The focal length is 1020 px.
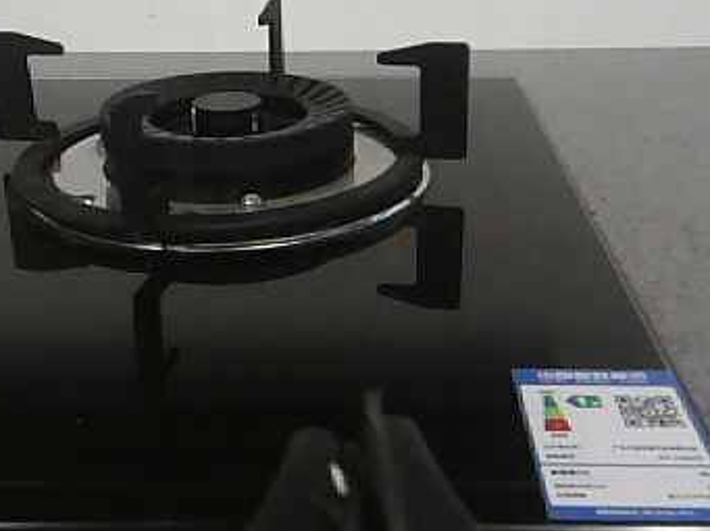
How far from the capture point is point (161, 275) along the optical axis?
14.31 inches

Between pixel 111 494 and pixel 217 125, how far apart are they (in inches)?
8.38

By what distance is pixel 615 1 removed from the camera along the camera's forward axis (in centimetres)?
70.0

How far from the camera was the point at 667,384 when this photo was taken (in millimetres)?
295

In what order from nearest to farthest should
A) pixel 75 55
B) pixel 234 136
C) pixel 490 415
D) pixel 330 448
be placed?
pixel 330 448
pixel 490 415
pixel 234 136
pixel 75 55

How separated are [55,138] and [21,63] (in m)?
0.04

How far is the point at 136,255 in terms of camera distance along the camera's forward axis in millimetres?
378

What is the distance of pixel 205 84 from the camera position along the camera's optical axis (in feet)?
1.59

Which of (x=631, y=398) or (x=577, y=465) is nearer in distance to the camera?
(x=577, y=465)

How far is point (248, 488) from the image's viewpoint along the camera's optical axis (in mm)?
255

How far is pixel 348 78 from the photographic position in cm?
63.6

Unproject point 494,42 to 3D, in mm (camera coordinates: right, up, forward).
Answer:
(97, 156, 712)

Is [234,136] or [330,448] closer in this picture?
[330,448]

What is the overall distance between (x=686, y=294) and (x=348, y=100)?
0.17m

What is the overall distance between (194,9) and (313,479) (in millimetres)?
641

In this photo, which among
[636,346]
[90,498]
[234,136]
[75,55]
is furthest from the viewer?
[75,55]

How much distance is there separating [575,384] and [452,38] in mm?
458

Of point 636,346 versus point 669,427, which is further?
point 636,346

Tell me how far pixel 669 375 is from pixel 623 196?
0.17m

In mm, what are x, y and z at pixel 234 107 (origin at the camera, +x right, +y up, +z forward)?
(-52, 68, 439)

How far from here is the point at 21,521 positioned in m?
0.25

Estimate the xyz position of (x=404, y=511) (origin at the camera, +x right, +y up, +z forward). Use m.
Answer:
(0.004, -0.022, 0.092)

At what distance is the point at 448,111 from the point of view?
0.43m
